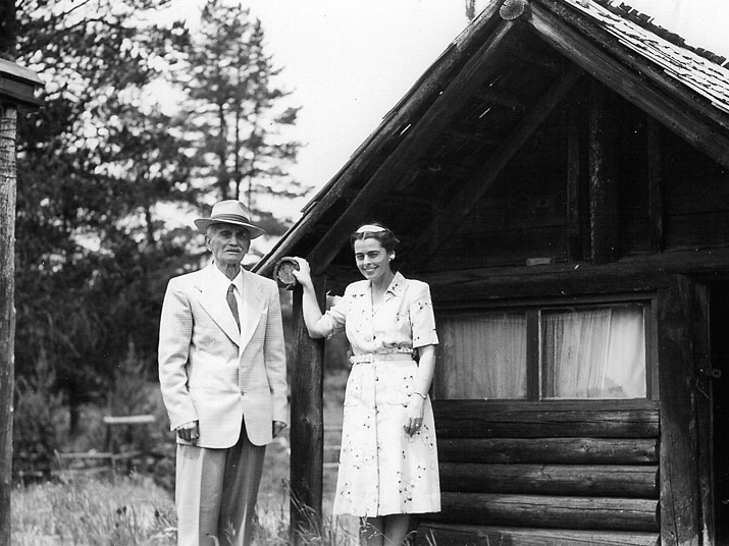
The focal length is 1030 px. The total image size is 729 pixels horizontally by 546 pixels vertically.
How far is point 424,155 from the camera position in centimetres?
718

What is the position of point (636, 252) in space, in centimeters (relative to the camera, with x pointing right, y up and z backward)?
(189, 14, -712)

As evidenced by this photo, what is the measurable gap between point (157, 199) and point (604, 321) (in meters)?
14.3

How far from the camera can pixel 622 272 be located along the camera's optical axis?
708 centimetres

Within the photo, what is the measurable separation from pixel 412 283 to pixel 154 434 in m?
19.2

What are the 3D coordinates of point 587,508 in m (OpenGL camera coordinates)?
(1.54, -1.63, -7.08)

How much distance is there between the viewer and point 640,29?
7919 millimetres

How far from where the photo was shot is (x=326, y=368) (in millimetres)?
30631

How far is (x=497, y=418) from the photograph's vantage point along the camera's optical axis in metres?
7.55

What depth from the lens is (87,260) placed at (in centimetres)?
1937

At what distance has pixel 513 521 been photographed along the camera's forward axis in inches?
291

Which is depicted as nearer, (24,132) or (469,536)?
(469,536)

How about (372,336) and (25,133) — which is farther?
(25,133)

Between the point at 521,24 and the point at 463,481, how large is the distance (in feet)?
11.1

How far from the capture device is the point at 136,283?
64.9 ft

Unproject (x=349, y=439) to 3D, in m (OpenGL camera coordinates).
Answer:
(-0.09, -1.03, -6.32)

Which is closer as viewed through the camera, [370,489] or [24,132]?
[370,489]

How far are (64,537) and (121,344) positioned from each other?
39.1 feet

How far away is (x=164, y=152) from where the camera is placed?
20026 millimetres

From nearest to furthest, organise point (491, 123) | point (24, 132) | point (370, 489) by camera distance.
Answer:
point (370, 489), point (491, 123), point (24, 132)

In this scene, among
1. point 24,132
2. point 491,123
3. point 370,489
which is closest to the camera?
point 370,489

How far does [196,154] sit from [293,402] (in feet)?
66.1

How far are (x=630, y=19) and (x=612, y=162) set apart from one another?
2.39m
